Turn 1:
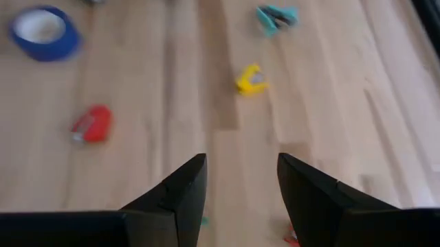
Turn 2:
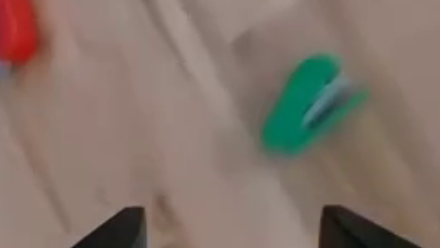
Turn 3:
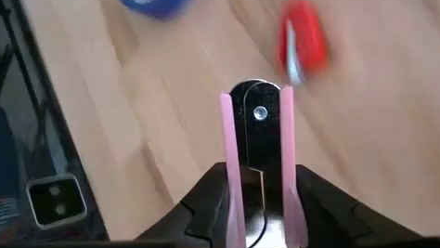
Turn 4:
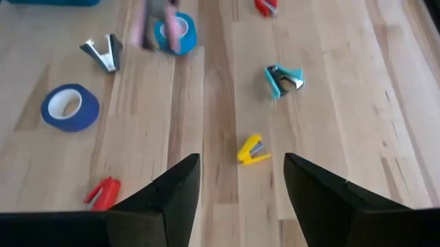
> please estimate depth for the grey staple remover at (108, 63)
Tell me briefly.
Its depth is about 32.2 cm.
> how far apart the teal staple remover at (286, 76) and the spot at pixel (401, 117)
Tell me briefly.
It comes to 16.2 cm.
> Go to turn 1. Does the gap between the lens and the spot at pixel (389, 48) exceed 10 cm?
yes
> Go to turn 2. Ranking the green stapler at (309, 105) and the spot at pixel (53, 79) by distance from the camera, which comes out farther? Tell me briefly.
The spot at pixel (53, 79).
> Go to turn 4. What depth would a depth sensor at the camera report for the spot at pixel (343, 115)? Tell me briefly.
Roughly 29.8 cm from the viewpoint.
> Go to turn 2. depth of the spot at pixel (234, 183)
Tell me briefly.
About 21.7 cm from the camera.
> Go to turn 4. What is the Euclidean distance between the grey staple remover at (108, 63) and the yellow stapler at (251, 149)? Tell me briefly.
Just about 23.9 cm.
